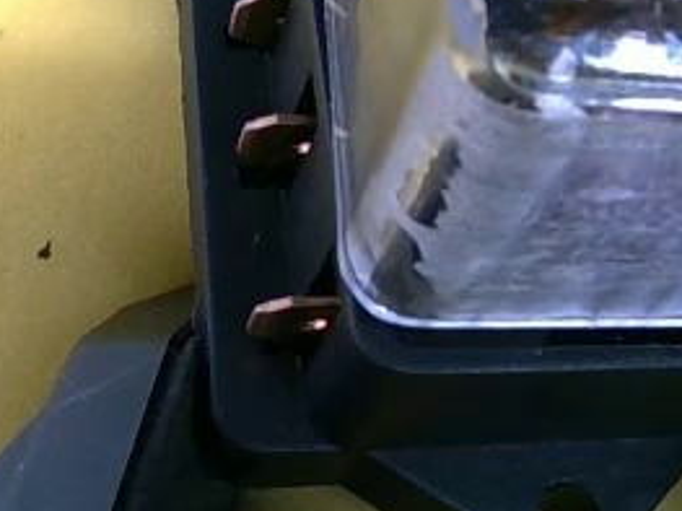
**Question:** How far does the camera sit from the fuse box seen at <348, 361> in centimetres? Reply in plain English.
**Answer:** The fuse box seen at <348, 361> sits about 6.9 cm away.

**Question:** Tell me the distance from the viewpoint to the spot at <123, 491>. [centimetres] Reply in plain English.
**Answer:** Depth: 6.5 cm.

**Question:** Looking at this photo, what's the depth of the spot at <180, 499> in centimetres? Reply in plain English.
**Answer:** It's about 7.2 cm away.

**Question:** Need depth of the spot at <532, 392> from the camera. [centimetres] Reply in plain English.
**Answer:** Close to 7.3 cm.

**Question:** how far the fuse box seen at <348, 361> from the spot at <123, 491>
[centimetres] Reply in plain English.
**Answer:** Somewhere around 1.6 cm.

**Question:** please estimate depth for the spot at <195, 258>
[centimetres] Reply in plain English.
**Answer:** Close to 8.2 cm.

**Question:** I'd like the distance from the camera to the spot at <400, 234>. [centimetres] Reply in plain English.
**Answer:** Around 6.3 cm.

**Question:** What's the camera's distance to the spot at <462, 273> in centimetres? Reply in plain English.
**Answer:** Around 6.4 cm.

